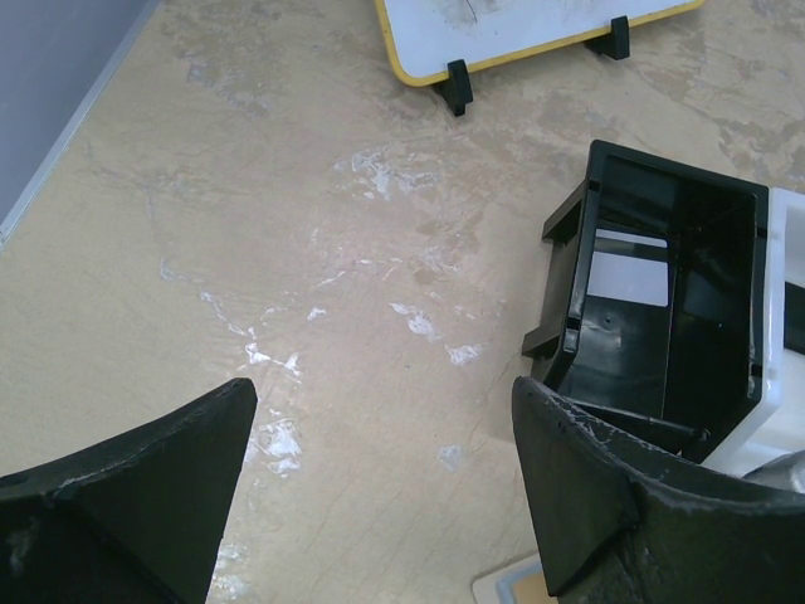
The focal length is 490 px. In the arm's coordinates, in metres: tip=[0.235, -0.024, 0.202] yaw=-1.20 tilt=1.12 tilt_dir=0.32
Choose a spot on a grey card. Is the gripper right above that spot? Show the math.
Grey card: at (627, 274)
Going straight down, the gripper lands at: (368, 422)
Offset right in the picture ≈ 0.193 m
Offset up in the picture ≈ 0.107 m
Picture right, in the arm's axes = (cos(yaw), sin(yaw)) = (cos(-1.20), sin(-1.20)) = (0.362, -0.932)
Picture up, in the arm's axes = (-sin(yaw), cos(yaw)) = (0.932, 0.362)
Move = offset right × picture right + offset up × picture up = 0.193 × (0.362, -0.932) + 0.107 × (0.932, 0.362) = (0.170, -0.141) m
New position = tip + move = (0.235, -0.024) + (0.170, -0.141) = (0.405, -0.165) m
Distance to move = √(0.170² + (-0.141)²) = 0.221 m
Lined up (within 0.02 m)? 0.221 ≥ 0.02, so no
